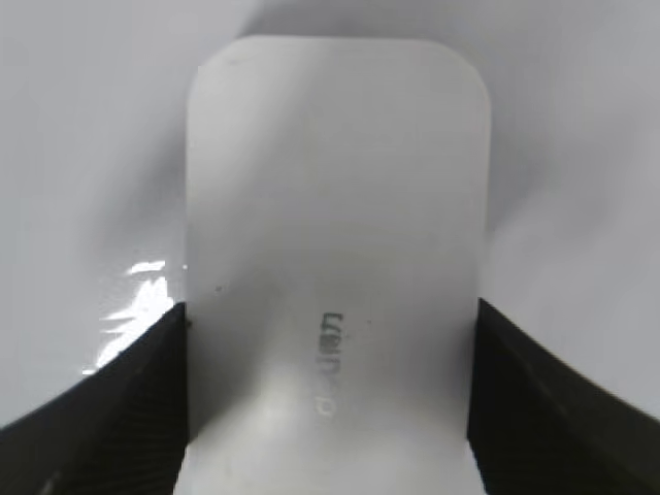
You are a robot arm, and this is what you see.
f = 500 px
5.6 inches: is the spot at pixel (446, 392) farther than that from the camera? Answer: no
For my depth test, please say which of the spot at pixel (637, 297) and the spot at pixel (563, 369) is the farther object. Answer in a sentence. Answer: Between the spot at pixel (563, 369) and the spot at pixel (637, 297), the one that lies farther from the camera is the spot at pixel (637, 297).
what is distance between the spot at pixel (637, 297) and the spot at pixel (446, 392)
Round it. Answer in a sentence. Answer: The straight-line distance between the spot at pixel (637, 297) and the spot at pixel (446, 392) is 4 inches.
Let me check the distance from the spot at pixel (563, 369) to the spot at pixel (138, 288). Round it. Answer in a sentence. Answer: The estimated distance from the spot at pixel (138, 288) to the spot at pixel (563, 369) is 5 inches.
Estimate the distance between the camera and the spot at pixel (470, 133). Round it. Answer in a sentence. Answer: Along the camera's viewing axis, the spot at pixel (470, 133) is 4 inches out.
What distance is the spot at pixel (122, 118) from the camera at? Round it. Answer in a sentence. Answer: Measured from the camera, the spot at pixel (122, 118) is 5 inches away.
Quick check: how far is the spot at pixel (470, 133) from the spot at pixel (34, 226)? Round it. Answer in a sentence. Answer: Going straight from the spot at pixel (470, 133) to the spot at pixel (34, 226) covers 5 inches.
